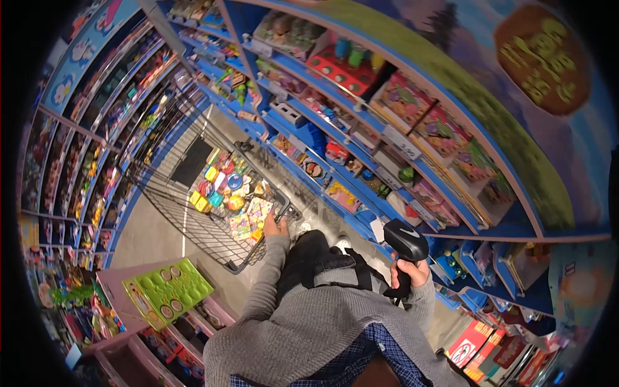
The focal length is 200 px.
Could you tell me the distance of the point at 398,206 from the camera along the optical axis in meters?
0.808

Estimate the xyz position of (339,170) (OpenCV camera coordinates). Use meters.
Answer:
(0.077, -0.101, 0.818)

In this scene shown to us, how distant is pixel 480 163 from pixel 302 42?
20.92 inches

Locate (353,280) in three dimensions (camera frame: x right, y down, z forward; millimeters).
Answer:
(72, 190, 408)

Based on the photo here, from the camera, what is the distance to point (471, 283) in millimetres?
614

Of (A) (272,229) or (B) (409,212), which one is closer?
(A) (272,229)

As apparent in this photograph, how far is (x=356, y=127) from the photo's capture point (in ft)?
2.021

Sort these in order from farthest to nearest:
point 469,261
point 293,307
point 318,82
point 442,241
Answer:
1. point 442,241
2. point 469,261
3. point 318,82
4. point 293,307

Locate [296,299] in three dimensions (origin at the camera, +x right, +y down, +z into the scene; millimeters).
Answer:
(-38, 158, 269)

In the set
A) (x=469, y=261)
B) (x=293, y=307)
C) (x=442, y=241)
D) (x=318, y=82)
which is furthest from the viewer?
(x=442, y=241)

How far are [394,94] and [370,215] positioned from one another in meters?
0.732

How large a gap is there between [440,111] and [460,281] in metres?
0.799

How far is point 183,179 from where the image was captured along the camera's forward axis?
867 millimetres

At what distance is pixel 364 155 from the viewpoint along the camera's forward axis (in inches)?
23.76

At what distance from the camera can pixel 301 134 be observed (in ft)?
2.788

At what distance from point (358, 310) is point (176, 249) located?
1762 mm

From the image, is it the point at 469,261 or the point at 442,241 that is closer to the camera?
the point at 469,261

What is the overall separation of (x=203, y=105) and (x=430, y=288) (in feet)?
6.960

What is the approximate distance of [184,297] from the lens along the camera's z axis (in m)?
0.923

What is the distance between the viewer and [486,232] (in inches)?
14.20

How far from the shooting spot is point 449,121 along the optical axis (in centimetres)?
30.8

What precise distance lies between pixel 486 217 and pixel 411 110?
0.297m

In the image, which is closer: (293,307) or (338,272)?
(293,307)
